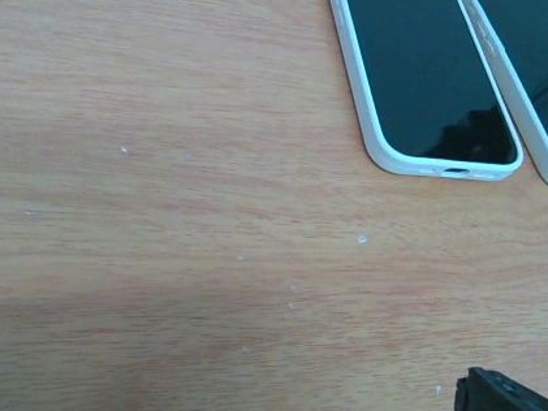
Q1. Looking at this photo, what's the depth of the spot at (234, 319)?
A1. 17.3cm or so.

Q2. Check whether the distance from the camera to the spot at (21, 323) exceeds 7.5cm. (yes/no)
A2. yes

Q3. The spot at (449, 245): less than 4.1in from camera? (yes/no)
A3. no

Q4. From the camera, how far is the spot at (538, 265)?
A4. About 23.3cm.

